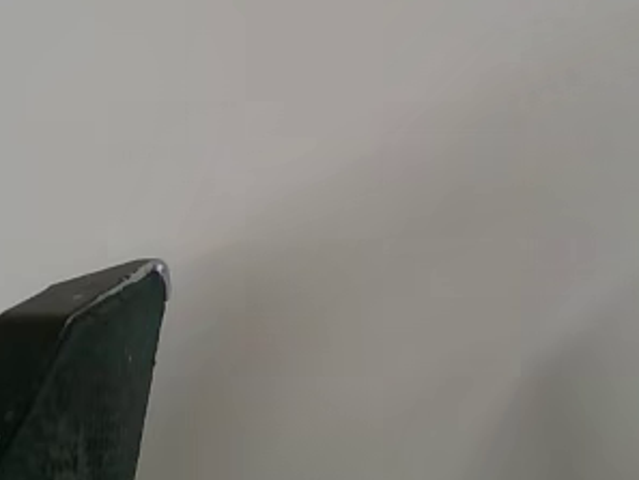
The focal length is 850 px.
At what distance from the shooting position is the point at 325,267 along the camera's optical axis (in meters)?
0.132

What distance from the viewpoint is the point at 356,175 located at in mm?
141

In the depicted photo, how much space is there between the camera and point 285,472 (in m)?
0.114

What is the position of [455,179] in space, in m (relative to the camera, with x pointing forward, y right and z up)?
(0.143, 0.023, 0.010)

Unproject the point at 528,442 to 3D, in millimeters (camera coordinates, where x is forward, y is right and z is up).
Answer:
(124, 31, -30)

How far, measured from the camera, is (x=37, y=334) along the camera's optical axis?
2.94 inches

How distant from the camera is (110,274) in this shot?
0.094m

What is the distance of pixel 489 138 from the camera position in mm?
148

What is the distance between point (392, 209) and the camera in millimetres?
139

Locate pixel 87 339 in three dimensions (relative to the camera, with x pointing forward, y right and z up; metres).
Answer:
(0.078, -0.021, -0.009)

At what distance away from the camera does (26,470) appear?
2.60 inches

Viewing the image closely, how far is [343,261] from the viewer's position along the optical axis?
133 mm
